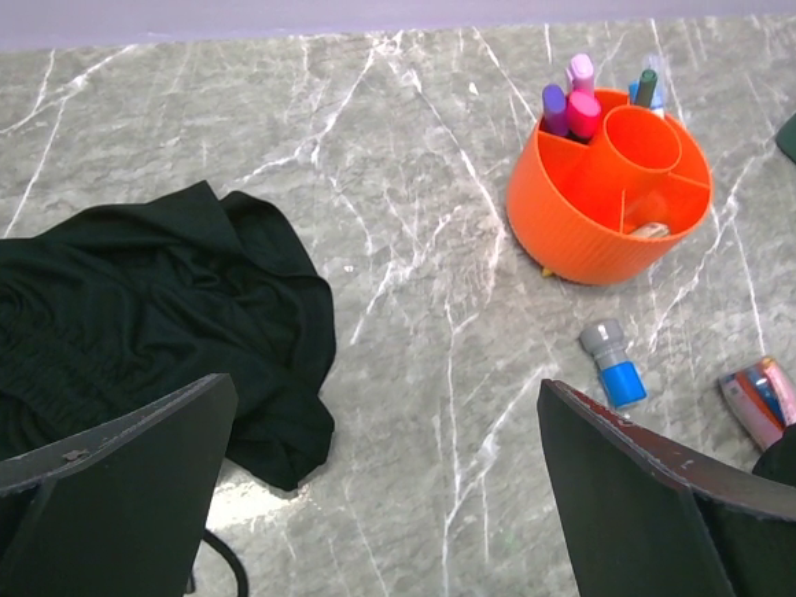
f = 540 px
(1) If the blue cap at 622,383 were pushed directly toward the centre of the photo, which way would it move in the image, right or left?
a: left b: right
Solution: a
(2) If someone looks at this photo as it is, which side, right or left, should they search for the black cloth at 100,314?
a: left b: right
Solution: a
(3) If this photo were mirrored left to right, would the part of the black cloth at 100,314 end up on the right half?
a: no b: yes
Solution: b
